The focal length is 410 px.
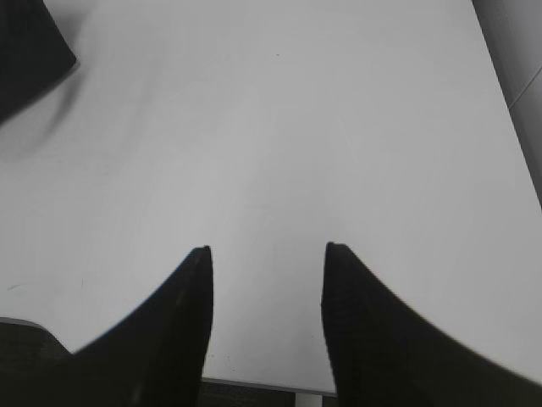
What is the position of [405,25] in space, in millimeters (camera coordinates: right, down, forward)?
(184, -226, 583)

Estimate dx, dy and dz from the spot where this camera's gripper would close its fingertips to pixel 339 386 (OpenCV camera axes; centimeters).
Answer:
(1.8, 2.4, -1.7)

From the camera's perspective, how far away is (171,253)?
355 millimetres

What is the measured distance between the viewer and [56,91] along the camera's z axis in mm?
448

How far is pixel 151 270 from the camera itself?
0.34 meters

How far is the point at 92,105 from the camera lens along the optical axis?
0.44 meters

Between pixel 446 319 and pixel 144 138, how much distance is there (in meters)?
0.33

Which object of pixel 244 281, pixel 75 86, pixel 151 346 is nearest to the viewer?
pixel 151 346

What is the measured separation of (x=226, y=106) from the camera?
0.46 m

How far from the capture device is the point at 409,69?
52.8cm

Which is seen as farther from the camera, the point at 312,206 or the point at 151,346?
the point at 312,206

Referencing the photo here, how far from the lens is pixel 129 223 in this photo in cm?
36.8

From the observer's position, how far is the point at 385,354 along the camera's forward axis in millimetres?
69

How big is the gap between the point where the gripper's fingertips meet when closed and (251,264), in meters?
0.24

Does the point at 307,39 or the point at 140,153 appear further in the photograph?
the point at 307,39

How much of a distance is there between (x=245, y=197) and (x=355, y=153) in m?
0.13

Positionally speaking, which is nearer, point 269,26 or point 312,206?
point 312,206

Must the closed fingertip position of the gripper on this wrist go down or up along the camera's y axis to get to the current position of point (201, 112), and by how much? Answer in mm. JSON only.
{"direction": "up", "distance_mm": 108}

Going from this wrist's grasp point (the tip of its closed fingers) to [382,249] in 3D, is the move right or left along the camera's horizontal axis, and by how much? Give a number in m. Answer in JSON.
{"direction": "right", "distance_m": 0.100}

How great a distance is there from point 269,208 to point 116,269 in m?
0.14

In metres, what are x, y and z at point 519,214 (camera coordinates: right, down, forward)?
(0.244, 0.026, 0.415)

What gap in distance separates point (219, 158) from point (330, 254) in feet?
1.04

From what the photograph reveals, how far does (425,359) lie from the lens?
68 millimetres

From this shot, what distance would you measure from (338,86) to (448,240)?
0.22 metres

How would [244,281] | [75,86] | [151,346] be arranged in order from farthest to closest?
[75,86]
[244,281]
[151,346]

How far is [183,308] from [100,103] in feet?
1.36

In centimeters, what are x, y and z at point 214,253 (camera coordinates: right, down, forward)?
(-5.0, 5.6, 35.9)
